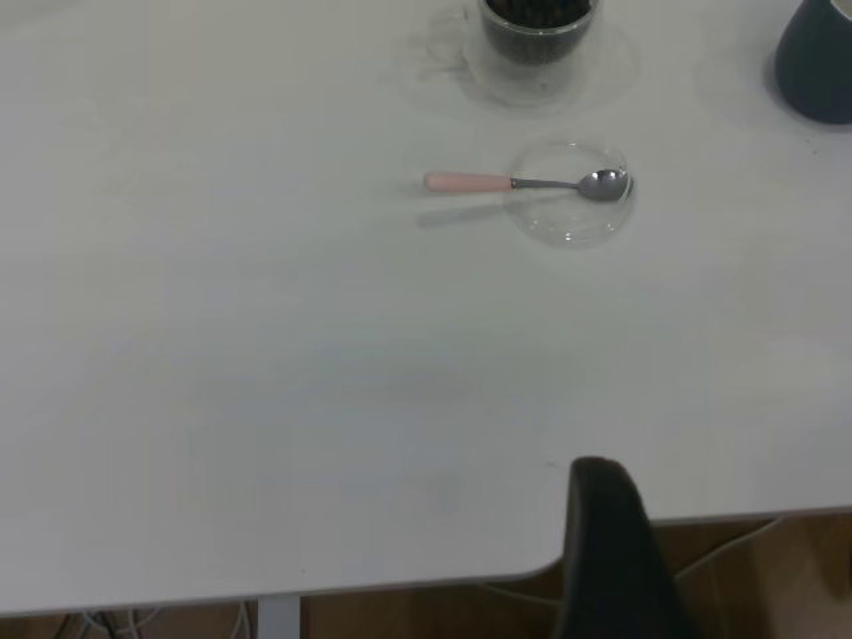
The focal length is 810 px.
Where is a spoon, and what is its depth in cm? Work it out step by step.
Pixel: (605, 185)
Opposite edges: (425, 185), (627, 185)
Size in the image = 627 − 425 = 202 px
Physical size ≈ 13.8 cm
Depth = focal length × physical size / size in the image = 810 × 13.8 / 202 = 55.3 cm
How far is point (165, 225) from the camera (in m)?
0.554
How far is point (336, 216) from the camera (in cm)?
55.7
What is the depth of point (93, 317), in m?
0.524
